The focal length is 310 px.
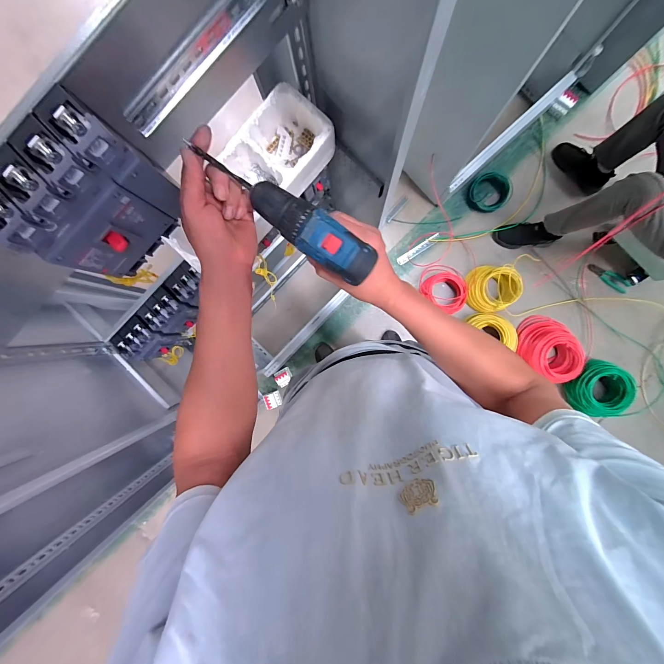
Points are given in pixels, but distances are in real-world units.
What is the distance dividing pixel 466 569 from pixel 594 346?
1760 mm

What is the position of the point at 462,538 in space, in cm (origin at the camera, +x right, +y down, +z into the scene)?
(8.0, 12.8, 18.8)

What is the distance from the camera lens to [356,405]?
343mm

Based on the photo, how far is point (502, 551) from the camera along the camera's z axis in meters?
0.18

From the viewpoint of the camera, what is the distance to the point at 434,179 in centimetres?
124.8

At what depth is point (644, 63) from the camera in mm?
1356

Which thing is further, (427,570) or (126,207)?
(126,207)

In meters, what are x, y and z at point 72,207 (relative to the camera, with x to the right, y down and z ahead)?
(-0.251, -0.121, 0.296)

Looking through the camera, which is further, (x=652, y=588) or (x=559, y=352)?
(x=559, y=352)

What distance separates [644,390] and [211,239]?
6.800 feet

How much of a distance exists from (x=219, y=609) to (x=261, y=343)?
1.38m

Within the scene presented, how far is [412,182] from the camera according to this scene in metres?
1.39

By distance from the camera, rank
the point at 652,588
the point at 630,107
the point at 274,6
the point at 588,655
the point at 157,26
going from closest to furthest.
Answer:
the point at 588,655 → the point at 652,588 → the point at 157,26 → the point at 274,6 → the point at 630,107

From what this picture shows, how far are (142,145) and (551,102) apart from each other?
5.600ft

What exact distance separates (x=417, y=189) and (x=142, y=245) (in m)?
1.32

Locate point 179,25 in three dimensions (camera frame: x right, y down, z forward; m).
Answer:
(-0.154, -0.310, 0.308)

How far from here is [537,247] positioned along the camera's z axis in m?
1.40

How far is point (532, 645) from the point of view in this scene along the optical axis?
0.15 meters

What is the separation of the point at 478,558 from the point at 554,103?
1.88m

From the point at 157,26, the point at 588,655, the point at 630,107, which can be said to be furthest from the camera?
the point at 630,107

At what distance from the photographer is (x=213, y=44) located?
349mm

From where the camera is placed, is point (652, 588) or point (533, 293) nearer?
point (652, 588)

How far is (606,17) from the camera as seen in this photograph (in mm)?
1028
